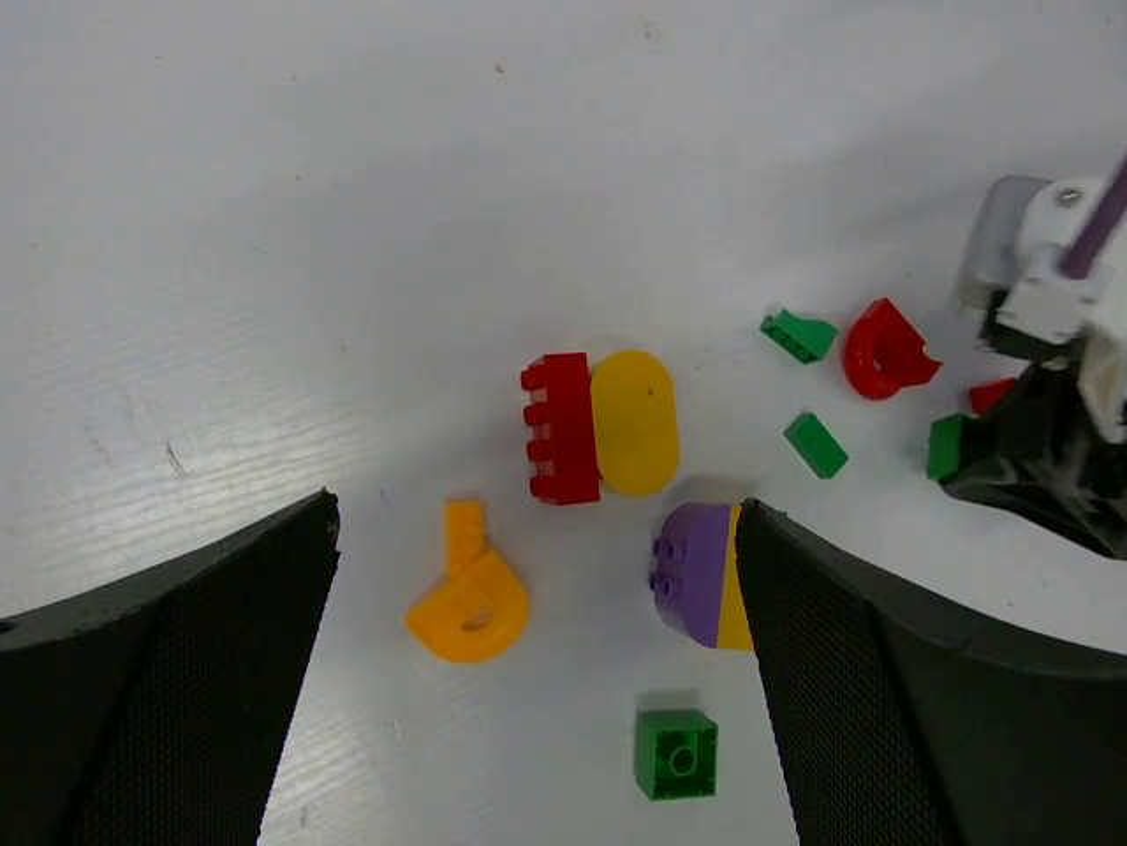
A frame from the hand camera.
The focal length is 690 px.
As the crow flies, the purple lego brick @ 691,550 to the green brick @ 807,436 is 93 millimetres.
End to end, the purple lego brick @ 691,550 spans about 58 millimetres.
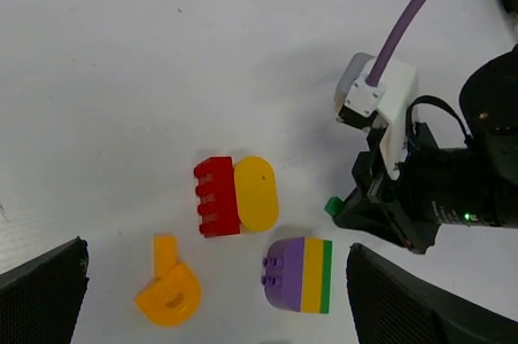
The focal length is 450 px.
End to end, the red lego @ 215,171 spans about 63 millimetres.
